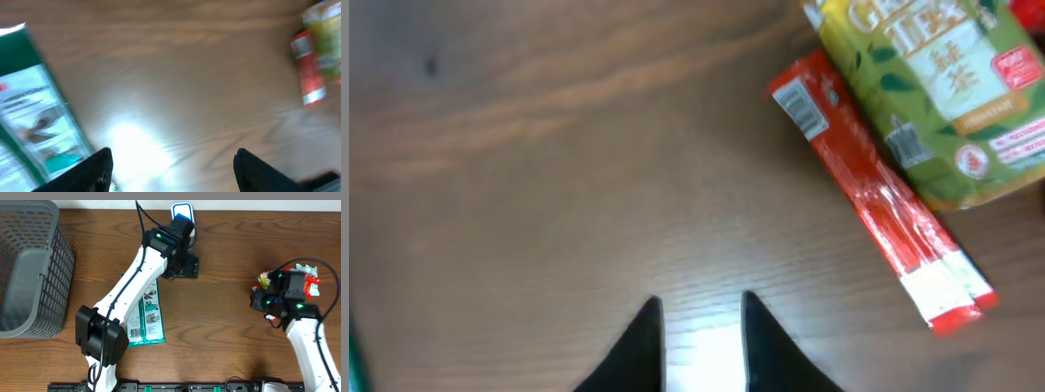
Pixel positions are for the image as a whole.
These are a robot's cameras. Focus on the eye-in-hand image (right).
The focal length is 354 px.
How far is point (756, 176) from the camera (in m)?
0.204
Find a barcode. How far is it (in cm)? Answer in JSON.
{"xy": [795, 103], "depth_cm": 19.3}
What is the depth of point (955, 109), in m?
0.147
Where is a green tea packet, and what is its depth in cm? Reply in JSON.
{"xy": [937, 98], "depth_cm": 14.9}
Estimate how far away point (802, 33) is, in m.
0.198
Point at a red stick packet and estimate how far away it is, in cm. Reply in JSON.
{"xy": [871, 186], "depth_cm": 18.0}
